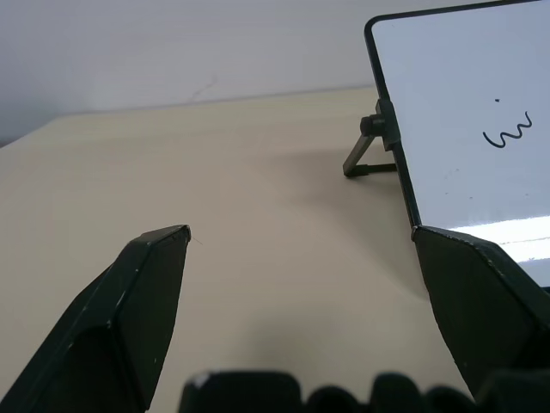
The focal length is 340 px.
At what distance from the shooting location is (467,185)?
201 mm

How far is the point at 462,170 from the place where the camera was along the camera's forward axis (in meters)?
0.205

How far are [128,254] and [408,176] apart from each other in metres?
0.178

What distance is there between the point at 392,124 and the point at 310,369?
15.5cm

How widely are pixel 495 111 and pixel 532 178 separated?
1.97 inches

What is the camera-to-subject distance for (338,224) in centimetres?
25.5

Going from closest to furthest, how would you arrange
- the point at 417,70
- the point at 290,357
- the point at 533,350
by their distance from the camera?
the point at 533,350
the point at 290,357
the point at 417,70

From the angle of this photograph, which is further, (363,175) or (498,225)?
(363,175)

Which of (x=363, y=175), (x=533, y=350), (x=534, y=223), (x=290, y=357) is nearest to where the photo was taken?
(x=533, y=350)

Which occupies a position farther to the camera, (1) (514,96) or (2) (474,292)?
(1) (514,96)

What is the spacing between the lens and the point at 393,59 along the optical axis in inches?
9.38

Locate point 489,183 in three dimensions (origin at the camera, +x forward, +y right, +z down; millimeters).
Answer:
(200, 127, -15)

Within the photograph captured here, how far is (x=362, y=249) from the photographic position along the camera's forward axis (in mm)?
228

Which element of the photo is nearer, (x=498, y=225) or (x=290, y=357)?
(x=290, y=357)

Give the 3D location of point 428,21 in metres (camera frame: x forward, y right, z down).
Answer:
(0.250, 0.114, -0.139)

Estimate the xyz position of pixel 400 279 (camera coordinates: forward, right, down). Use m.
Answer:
(0.198, 0.073, 0.042)

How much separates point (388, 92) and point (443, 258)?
0.172m

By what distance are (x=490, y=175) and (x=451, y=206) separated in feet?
0.107

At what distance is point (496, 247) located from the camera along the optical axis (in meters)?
0.074

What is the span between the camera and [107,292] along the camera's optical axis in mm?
63

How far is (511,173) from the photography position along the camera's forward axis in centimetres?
20.1

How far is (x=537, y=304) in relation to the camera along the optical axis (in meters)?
0.061

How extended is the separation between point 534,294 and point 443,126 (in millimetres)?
180
